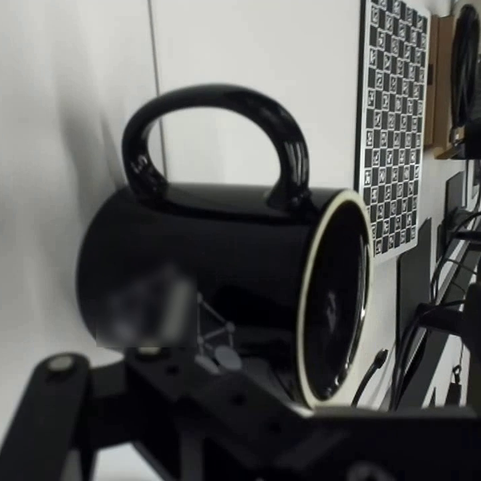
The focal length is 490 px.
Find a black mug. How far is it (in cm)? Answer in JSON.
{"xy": [268, 246], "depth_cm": 16.3}
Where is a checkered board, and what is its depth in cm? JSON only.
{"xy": [393, 64], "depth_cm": 56.5}
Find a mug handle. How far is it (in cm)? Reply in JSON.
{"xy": [232, 97], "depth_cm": 16.5}
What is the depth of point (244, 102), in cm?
16.3
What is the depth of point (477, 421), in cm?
9.7
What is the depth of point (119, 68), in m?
0.215
